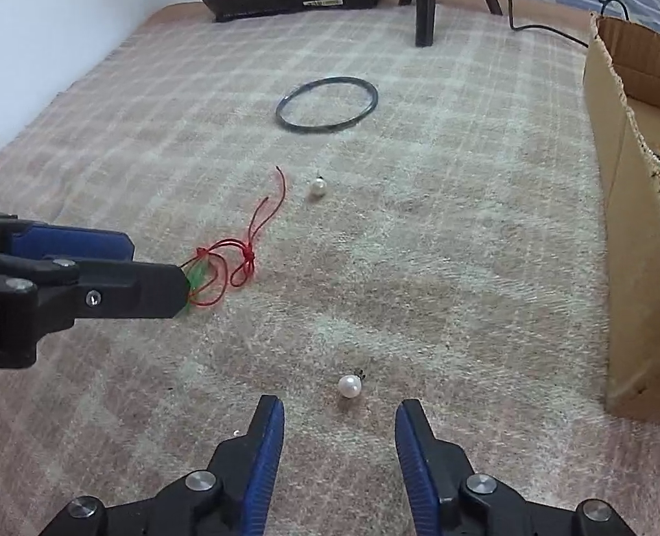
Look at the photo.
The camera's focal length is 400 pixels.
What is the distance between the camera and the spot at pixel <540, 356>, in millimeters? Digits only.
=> 133
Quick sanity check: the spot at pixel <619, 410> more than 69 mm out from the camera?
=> yep
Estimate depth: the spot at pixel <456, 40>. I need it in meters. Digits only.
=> 0.30
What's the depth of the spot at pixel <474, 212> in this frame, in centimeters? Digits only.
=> 18
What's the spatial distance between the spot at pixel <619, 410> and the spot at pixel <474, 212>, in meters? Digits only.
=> 0.11
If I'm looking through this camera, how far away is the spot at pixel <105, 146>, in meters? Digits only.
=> 0.30
